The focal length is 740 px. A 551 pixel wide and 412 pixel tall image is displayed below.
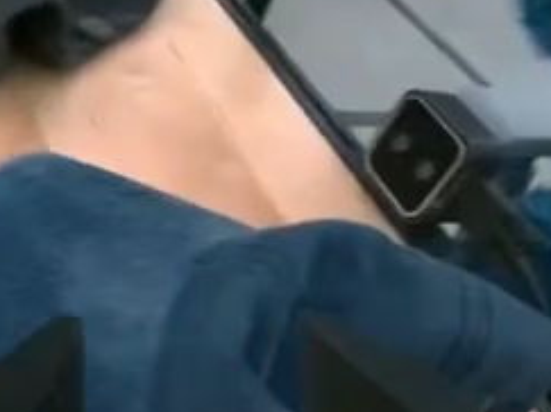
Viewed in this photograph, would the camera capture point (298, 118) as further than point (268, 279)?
Yes

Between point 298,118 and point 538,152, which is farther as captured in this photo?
point 298,118

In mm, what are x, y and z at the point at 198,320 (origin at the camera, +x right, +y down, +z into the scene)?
(-22, 32, 205)

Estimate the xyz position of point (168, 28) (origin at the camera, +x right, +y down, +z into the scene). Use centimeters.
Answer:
(-6.6, -10.8, 44.4)

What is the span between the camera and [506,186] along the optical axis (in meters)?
0.343

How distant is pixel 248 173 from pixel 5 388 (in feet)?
0.950

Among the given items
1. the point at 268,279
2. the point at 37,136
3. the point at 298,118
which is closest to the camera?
the point at 268,279

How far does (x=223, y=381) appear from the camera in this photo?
0.190 meters

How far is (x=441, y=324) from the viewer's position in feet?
0.794

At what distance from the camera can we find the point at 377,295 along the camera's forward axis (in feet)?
0.781

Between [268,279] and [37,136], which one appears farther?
[37,136]

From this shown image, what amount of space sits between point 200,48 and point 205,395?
0.946 feet

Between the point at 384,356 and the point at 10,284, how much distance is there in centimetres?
14.7

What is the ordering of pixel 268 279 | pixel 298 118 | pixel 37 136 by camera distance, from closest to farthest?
pixel 268 279 < pixel 37 136 < pixel 298 118

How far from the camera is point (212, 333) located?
0.200m

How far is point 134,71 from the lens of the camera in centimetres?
39.4

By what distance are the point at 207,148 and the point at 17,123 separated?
94 mm

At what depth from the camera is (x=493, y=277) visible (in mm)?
330

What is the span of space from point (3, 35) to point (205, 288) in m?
0.192

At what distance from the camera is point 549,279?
329mm

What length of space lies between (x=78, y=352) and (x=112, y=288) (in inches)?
4.83

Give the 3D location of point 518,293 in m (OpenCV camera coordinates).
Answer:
(0.096, 0.036, 0.321)

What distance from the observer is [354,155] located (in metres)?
0.403
